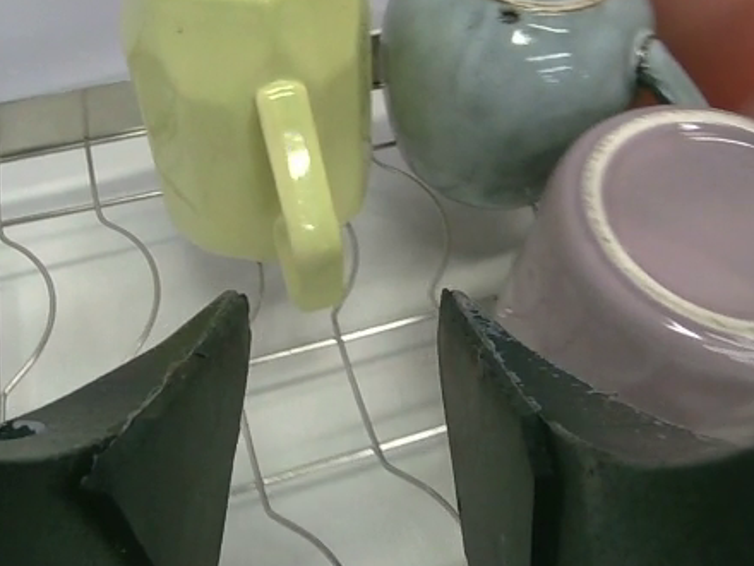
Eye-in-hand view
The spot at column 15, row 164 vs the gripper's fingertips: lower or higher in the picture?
Higher.
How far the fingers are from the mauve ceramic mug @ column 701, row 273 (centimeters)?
8
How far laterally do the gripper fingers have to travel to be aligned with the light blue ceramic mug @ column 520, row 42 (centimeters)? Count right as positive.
5
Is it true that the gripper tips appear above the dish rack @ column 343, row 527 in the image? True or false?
True.
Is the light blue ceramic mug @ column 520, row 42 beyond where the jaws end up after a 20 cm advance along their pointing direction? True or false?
False.
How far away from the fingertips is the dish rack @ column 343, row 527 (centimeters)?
13
